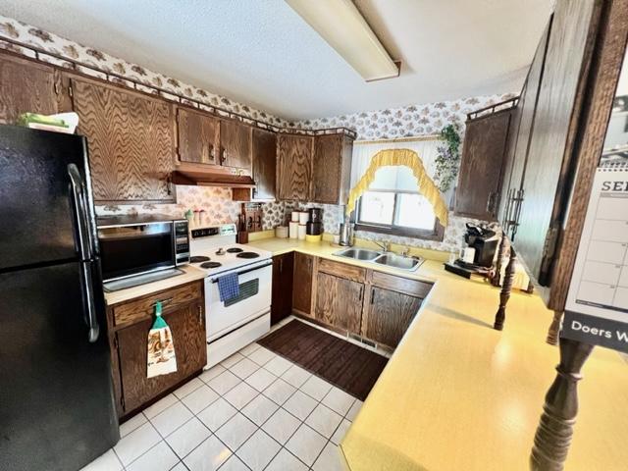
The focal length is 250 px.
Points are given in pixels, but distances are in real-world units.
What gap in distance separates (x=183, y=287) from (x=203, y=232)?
0.82m

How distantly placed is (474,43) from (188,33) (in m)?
1.67

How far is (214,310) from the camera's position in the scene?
2074 millimetres

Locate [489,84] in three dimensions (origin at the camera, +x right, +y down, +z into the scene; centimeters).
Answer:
(139, -120, 202)

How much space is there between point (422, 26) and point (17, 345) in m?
2.48

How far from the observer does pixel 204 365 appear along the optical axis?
2.09 meters

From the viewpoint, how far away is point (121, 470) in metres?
1.40

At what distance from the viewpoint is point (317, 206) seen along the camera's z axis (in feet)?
11.1

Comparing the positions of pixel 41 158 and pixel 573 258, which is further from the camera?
pixel 41 158

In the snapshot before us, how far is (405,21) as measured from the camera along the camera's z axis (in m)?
1.32

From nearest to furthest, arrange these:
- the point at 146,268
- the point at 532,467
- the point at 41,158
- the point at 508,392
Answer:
the point at 532,467, the point at 508,392, the point at 41,158, the point at 146,268

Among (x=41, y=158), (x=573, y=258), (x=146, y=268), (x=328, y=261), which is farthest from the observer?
(x=328, y=261)

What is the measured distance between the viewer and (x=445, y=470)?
0.65 meters

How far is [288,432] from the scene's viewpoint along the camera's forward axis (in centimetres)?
167

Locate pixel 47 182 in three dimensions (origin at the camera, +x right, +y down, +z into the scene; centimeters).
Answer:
(-117, -24, 112)

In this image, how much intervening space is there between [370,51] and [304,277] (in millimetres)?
2136

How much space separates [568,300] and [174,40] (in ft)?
7.08

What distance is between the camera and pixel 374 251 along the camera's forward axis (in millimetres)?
2908

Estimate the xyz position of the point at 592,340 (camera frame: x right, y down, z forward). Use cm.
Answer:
(43, 16, 40)

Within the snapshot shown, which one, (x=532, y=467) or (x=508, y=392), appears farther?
(x=508, y=392)

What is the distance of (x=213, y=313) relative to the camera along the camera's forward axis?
2070mm

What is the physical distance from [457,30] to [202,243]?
8.12 feet

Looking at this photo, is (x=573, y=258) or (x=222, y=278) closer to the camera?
(x=573, y=258)
